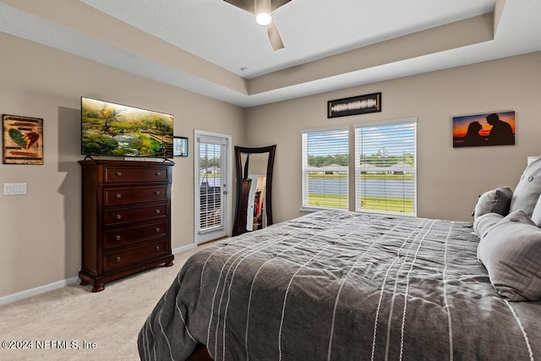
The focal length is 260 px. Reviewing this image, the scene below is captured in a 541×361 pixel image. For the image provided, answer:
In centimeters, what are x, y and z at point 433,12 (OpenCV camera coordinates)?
(171, -177, 274)

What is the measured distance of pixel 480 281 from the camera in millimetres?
1090

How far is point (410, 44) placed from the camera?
10.4 feet

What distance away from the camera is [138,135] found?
3502mm

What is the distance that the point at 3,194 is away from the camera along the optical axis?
2.62m

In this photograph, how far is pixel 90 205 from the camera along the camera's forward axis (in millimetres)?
3000

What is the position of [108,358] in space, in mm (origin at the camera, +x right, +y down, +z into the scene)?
(-1126, 1241, 1817)

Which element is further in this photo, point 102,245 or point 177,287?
point 102,245

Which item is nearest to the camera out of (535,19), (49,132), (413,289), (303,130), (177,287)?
(413,289)

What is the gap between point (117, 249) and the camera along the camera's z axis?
3055mm

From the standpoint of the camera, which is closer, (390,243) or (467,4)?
(390,243)

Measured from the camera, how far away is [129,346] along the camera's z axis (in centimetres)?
196

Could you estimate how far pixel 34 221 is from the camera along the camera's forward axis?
2.81 meters

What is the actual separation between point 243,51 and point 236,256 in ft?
10.0

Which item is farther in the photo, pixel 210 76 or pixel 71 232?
pixel 210 76

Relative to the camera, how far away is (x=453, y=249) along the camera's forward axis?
157 cm

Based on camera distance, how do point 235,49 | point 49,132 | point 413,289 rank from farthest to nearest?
point 235,49
point 49,132
point 413,289

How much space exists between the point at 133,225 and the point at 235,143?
2.65m

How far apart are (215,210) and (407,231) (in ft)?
12.0

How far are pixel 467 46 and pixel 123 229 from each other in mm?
4443

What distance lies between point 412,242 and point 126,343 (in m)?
2.23

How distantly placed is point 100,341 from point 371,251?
2120mm

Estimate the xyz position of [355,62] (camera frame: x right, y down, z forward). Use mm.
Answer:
(1156, -1611, 3555)
